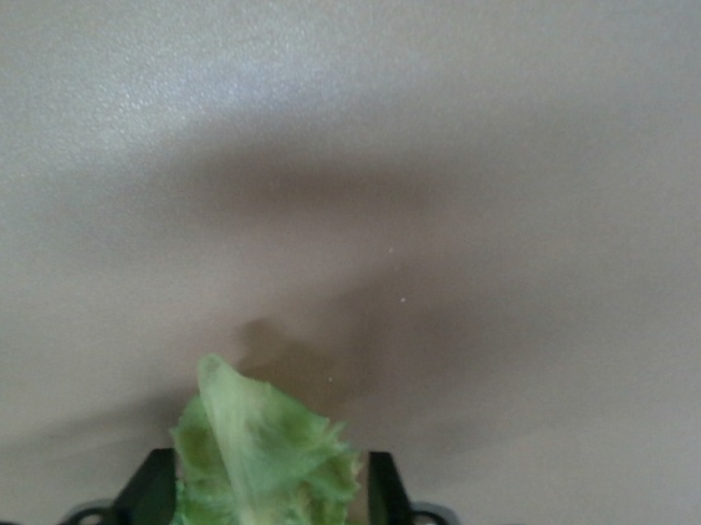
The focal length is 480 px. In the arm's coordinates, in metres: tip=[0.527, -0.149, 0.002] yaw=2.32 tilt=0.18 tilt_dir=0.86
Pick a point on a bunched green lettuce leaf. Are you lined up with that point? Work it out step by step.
Bunched green lettuce leaf: pixel (259, 472)
Spot straight below the gripper: (274, 474)
Gap right in the picture ≈ -0.003 m
Gap up in the picture ≈ 0.016 m
Picture right, in the arm's axes = (cos(yaw), sin(yaw)) = (cos(2.32), sin(2.32)) = (-0.681, 0.732)
Picture up, in the arm's axes = (-sin(yaw), cos(yaw)) = (-0.732, -0.681)
Move = gap right * picture right + gap up * picture up = -0.003 * (-0.681, 0.732) + 0.016 * (-0.732, -0.681) = (-0.010, -0.013) m
Goal = tip + move = (0.527, -0.149) + (-0.010, -0.013) = (0.517, -0.162) m
Length of the move = sqrt((-0.010)^2 + (-0.013)^2) = 0.016 m
Lined up (within 0.02 m)? 0.016 < 0.02, so yes
